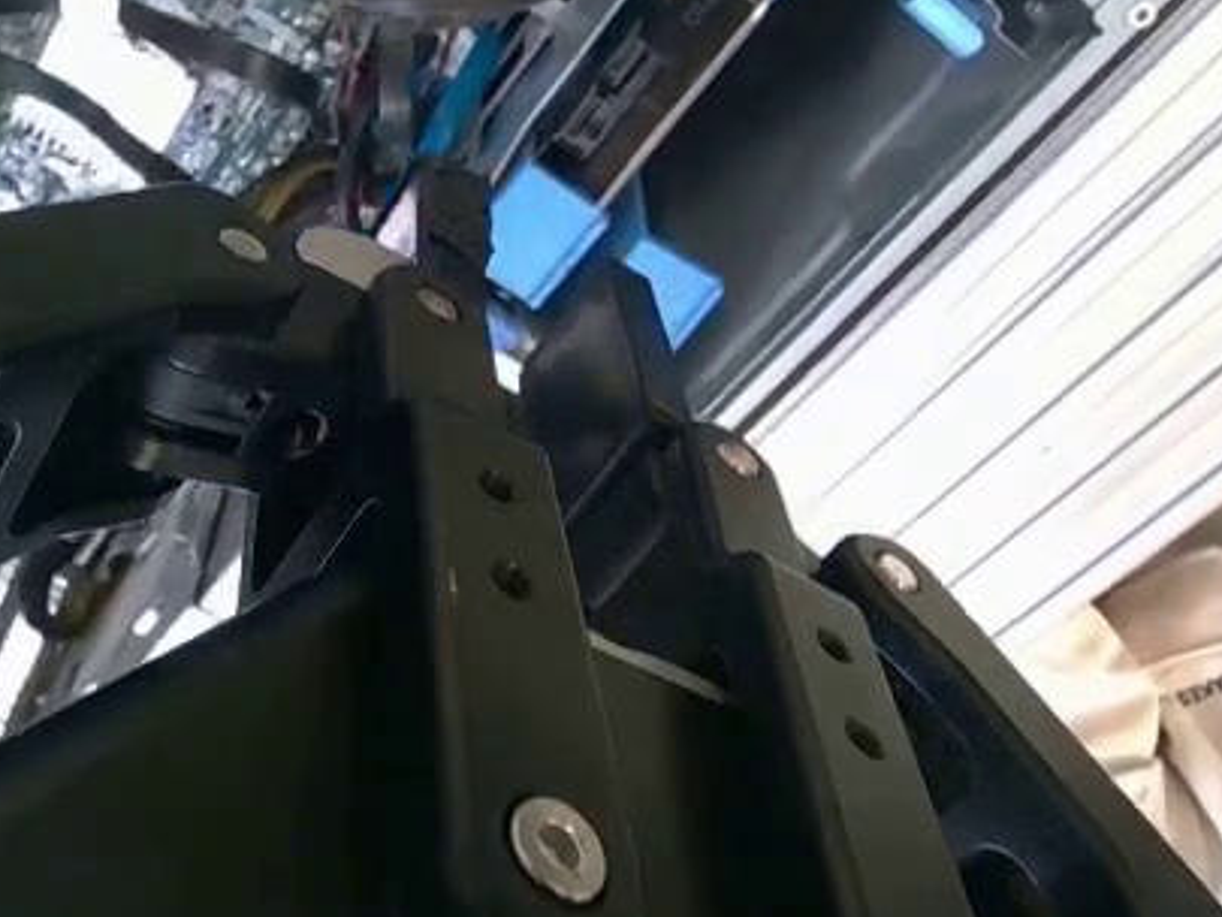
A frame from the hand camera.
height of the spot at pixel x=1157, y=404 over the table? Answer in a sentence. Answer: Its height is 0.0 centimeters.
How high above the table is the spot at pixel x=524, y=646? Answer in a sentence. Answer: It's 30.9 centimeters up.
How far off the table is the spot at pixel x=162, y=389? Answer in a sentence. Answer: Its height is 27.8 centimeters.
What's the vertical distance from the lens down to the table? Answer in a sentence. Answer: The camera is at 36.1 centimeters.
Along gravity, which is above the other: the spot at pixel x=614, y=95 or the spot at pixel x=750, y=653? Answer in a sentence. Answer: It's the spot at pixel x=750, y=653.
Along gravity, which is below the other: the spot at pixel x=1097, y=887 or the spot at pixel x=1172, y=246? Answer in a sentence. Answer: It's the spot at pixel x=1172, y=246.
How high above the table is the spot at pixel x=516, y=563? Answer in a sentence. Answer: It's 30.1 centimeters up.
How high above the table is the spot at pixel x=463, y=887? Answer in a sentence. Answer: It's 32.7 centimeters up.
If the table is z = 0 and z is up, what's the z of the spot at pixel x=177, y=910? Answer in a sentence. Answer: It's 32.7 centimeters up.
